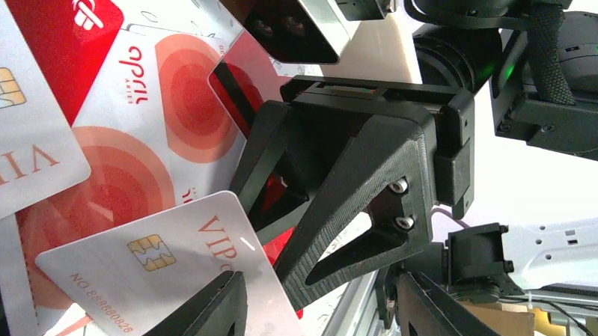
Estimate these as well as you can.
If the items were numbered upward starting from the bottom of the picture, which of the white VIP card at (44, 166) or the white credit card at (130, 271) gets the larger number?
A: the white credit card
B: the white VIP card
B: the white VIP card
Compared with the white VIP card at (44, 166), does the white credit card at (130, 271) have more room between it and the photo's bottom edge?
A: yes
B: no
B: no
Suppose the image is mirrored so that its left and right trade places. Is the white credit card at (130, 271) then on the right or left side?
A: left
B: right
B: right
